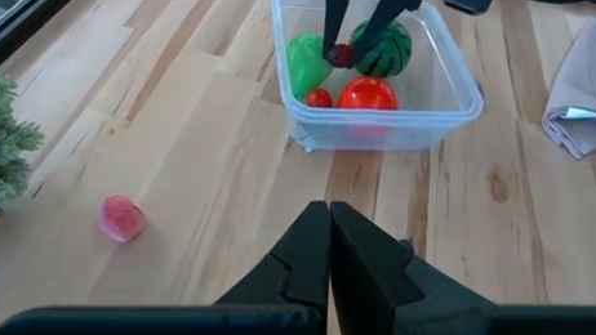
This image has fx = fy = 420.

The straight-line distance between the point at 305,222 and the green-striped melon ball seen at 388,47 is 33.6 centimeters.
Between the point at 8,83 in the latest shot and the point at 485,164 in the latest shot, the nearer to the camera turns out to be the point at 8,83 in the latest shot.
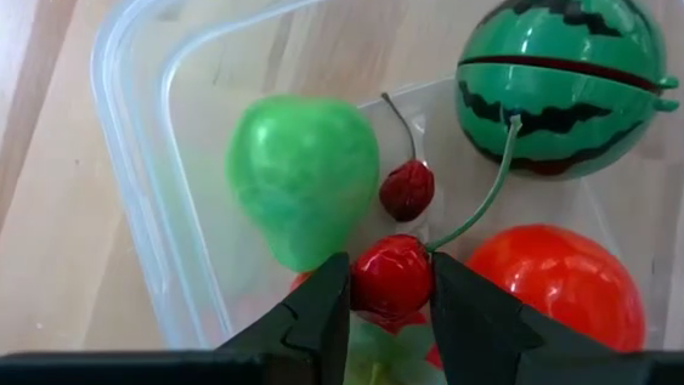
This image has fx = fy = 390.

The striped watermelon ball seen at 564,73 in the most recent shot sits 9.6 centimeters from the camera.
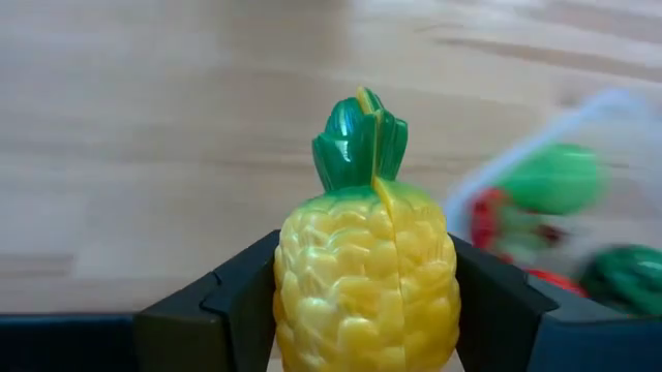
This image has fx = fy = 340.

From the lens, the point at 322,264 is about 7.1 centimeters away.
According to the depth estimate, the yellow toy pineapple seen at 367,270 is 7.1 centimeters from the camera.
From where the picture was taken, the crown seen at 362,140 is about 8.9 centimeters away.
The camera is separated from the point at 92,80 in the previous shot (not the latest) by 16.8 centimeters.
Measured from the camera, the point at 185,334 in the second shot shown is 15.4 centimeters away.
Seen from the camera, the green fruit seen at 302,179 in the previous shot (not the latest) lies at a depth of 10.9 centimeters.
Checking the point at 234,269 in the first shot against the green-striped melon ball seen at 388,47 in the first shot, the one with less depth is the point at 234,269 in the first shot.
